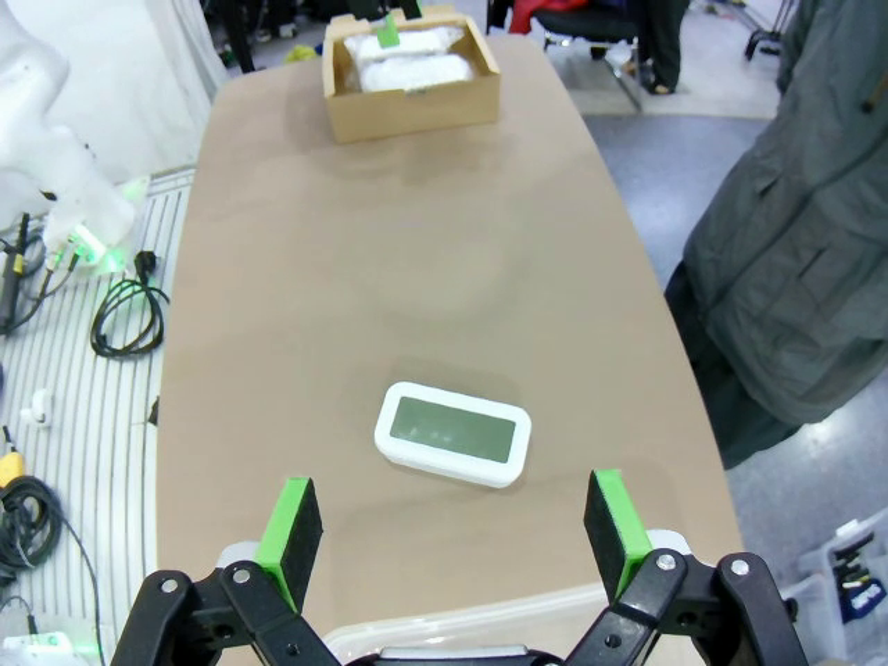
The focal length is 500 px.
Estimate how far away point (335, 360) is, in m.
0.533
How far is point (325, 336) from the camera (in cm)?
54.6
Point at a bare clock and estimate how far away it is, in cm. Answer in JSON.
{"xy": [454, 434], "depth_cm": 44.3}
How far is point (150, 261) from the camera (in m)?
0.753
